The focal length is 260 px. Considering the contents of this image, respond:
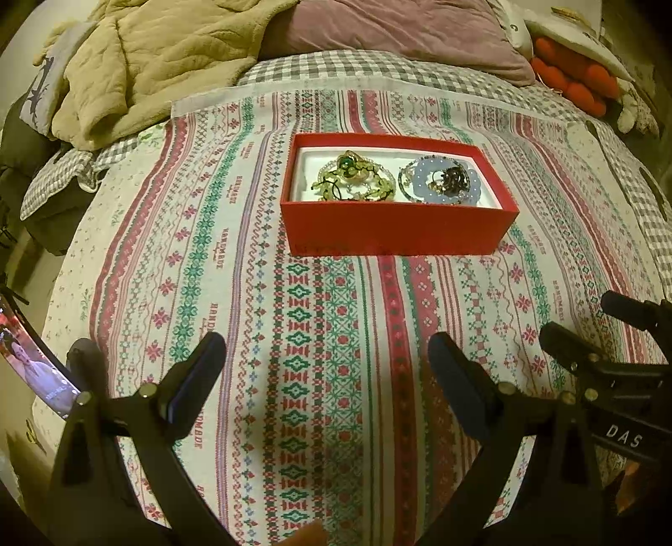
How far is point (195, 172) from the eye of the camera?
28.0 cm

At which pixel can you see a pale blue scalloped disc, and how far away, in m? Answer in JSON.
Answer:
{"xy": [423, 175], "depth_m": 0.201}

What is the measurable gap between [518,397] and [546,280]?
0.193m

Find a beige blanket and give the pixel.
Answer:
(147, 63)

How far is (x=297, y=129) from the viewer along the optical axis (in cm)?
30.1

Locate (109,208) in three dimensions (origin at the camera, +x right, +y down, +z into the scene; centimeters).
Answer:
(-33.1, -8.7, 28.6)

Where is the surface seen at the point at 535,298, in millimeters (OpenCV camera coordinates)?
(188, 30, 173)

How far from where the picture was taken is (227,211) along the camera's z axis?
23.1 cm

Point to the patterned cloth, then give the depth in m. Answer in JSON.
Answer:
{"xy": [318, 336], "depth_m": 0.171}

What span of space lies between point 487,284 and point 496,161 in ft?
0.645

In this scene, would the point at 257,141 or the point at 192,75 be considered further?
the point at 192,75

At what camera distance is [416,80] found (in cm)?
34.6

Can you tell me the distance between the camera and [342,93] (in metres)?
0.330

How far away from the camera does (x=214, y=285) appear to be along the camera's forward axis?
0.195m

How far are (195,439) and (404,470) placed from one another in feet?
0.457

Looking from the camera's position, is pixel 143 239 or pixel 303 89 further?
pixel 303 89

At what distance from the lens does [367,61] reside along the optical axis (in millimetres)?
371

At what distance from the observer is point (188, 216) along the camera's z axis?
23.6cm

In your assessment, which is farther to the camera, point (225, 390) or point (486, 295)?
point (486, 295)

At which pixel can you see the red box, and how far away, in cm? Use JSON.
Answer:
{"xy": [395, 227], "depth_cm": 17.4}

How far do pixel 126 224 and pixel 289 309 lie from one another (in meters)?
0.260
